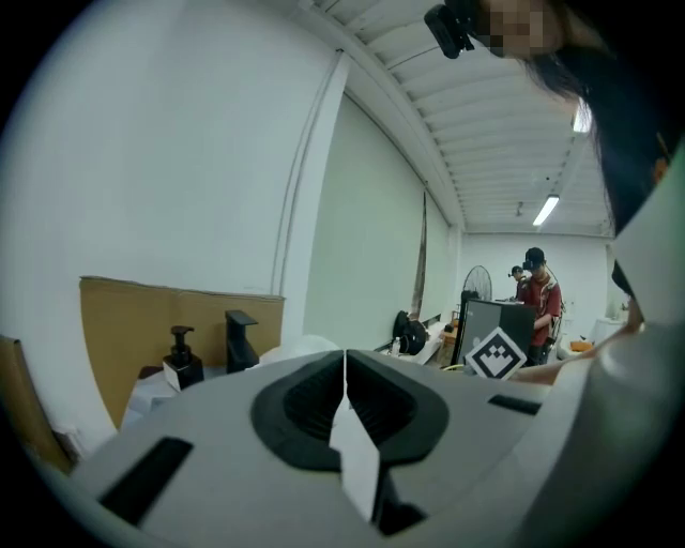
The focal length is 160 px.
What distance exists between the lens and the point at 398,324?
158.0 centimetres

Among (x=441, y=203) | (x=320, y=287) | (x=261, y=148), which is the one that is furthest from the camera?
(x=441, y=203)

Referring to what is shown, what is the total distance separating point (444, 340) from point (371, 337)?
5.167 ft

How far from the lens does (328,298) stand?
88.6 centimetres

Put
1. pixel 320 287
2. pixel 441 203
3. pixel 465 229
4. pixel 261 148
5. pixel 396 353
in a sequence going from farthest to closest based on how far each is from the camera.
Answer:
pixel 465 229, pixel 441 203, pixel 396 353, pixel 320 287, pixel 261 148

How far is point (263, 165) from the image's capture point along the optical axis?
44.7 cm

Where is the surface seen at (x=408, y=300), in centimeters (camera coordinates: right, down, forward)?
(74.9, 32.9, 177.6)

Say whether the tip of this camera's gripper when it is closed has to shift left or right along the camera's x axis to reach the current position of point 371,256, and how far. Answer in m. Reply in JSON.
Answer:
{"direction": "right", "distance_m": 0.201}

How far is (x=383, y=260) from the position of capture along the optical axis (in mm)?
1303

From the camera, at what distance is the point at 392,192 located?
4.452 feet

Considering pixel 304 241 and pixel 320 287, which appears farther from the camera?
pixel 320 287

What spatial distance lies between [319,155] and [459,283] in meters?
3.83

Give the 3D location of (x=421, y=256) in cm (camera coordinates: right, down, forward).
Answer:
(100.7, -20.3, 196.7)

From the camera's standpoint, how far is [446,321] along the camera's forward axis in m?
2.96

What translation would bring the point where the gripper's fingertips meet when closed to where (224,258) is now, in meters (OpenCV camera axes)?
(-0.347, -0.092, 0.285)

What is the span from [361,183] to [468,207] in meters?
2.99

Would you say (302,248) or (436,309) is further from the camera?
(436,309)

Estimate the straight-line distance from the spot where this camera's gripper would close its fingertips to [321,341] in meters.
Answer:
0.33

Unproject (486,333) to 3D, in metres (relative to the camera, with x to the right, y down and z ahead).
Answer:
(0.902, 0.390, 0.782)

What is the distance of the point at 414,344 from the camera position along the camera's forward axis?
4.728ft

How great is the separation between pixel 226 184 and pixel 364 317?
1114mm

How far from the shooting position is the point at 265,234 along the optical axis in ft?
1.57

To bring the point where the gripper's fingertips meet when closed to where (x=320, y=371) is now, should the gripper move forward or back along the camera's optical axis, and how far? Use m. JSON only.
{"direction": "back", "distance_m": 0.033}

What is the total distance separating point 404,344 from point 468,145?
2.45 meters

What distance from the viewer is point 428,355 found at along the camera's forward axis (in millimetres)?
1867

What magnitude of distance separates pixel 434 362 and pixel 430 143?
9.606ft
